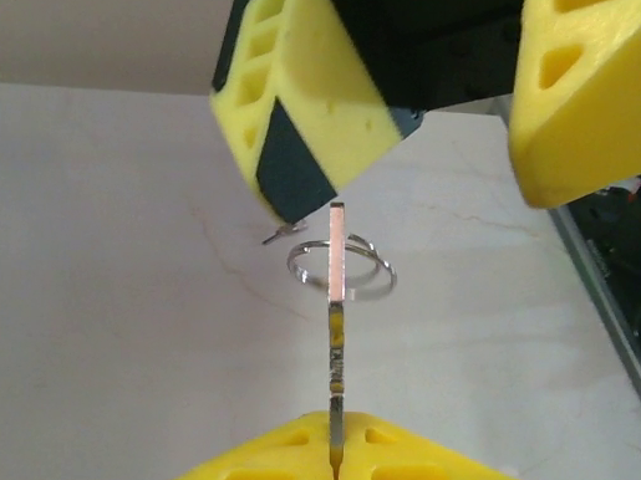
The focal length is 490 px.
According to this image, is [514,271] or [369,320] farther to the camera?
[514,271]

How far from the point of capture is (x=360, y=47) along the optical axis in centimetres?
13.2

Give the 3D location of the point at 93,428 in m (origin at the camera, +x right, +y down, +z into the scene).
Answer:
(-0.132, 0.110, 0.282)

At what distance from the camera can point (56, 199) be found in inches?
16.75

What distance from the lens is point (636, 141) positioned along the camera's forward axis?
6.9 cm

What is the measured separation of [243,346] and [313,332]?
0.05m

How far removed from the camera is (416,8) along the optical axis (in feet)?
0.46

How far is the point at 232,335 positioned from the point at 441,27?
0.25 metres

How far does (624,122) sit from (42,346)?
0.35 m

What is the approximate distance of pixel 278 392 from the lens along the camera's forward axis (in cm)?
30.6

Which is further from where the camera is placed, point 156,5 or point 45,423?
point 156,5

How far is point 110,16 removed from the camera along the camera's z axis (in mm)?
586

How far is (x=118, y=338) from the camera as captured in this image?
328 mm

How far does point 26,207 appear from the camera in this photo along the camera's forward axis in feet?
1.37

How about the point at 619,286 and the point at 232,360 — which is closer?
the point at 232,360

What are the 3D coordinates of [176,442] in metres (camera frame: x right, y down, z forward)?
(-0.084, 0.117, 0.279)

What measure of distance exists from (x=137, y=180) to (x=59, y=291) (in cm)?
13.6
